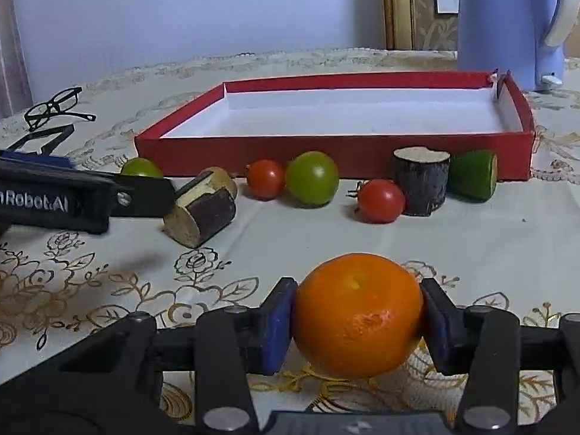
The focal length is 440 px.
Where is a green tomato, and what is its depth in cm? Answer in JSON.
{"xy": [311, 173], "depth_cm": 27.8}
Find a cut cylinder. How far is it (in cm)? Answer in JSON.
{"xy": [420, 170], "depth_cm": 26.2}
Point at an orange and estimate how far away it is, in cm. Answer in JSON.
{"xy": [357, 307], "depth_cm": 11.4}
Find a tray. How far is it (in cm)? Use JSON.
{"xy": [354, 117], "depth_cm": 44.3}
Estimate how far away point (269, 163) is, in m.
0.301
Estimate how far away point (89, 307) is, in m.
0.199
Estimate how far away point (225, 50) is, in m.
1.182
